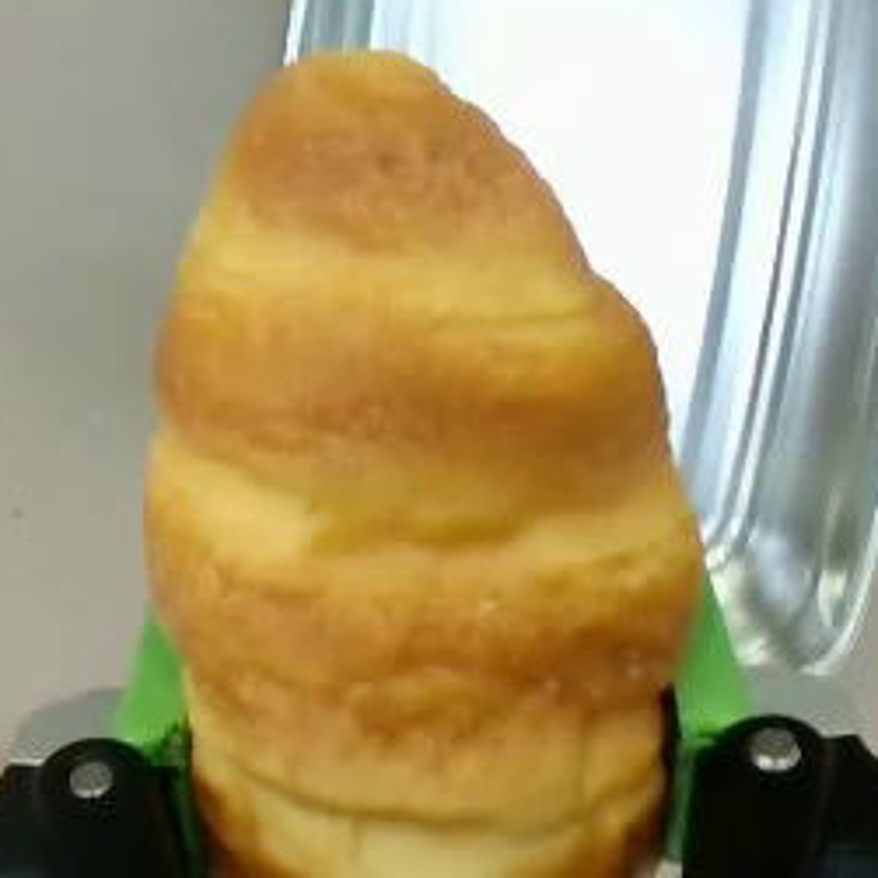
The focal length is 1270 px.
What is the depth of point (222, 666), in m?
0.106
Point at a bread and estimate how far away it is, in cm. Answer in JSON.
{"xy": [425, 547], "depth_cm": 10.4}
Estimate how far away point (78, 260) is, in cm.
28.3
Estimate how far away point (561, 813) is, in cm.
10.5
